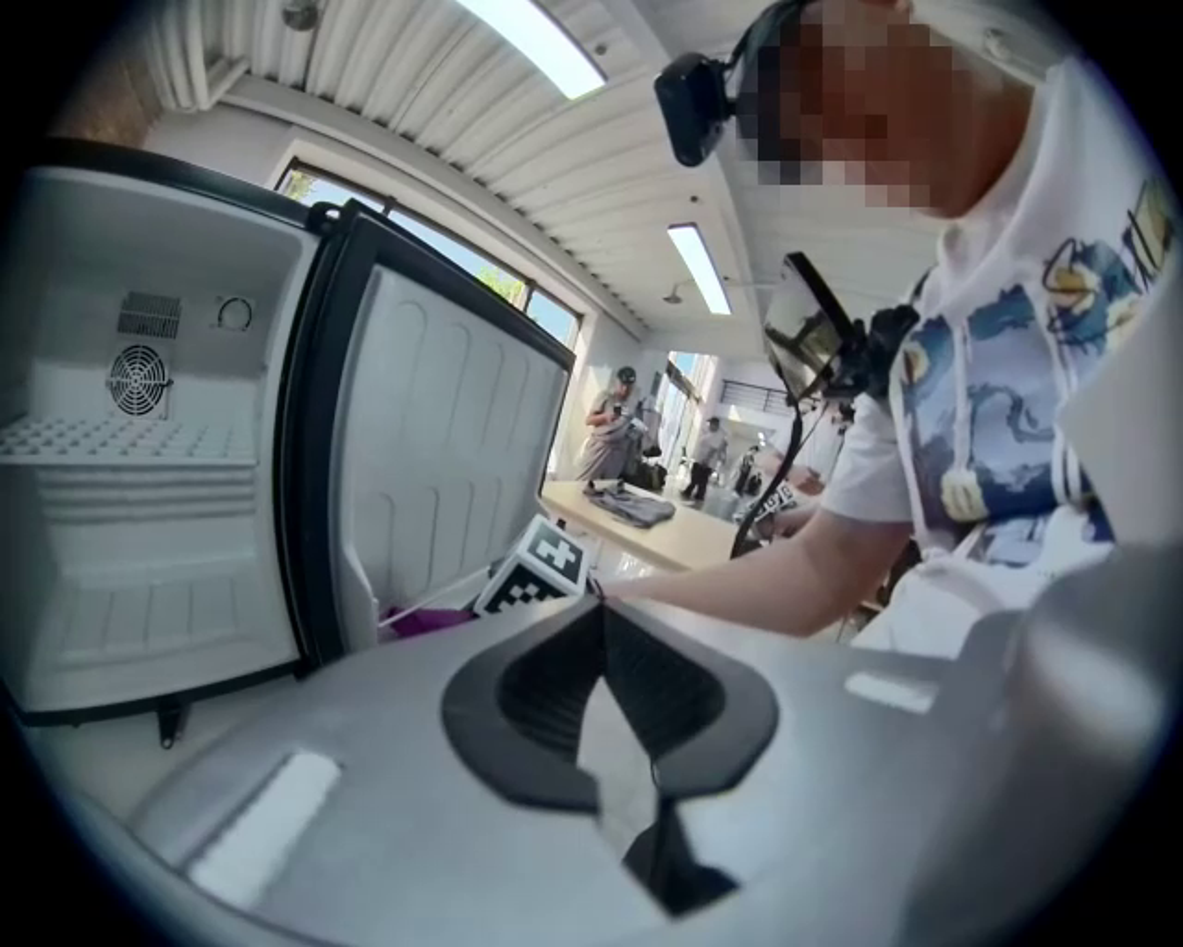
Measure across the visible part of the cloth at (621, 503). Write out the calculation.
Actual span ≈ 40.7 cm
Opposite edges: (584, 491), (667, 519)
Span in pixels = √((667 − 584)² + (519 − 491)²) = 88 px
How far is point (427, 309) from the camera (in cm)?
18.4
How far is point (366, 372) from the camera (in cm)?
15.6
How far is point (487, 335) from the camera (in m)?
0.251
